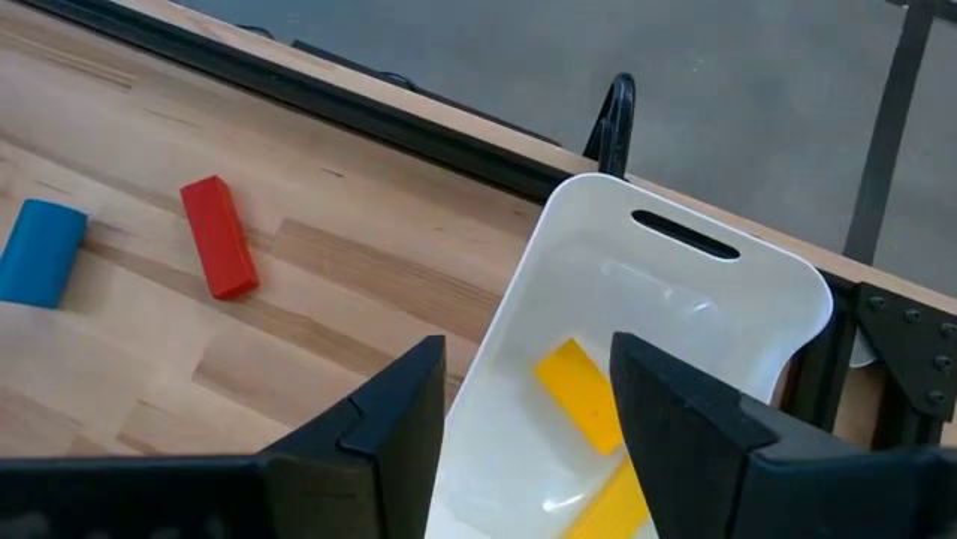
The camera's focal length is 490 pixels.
If the yellow block at [573, 379] were pulled directly toward the red block at [231, 277], would it move to the right or left in the image?
A. right
B. left
Answer: B
Hit the red block at [231, 277] sideways toward the nearest side edge of the frame. Which way is that, right or left?
A. right
B. left
Answer: B
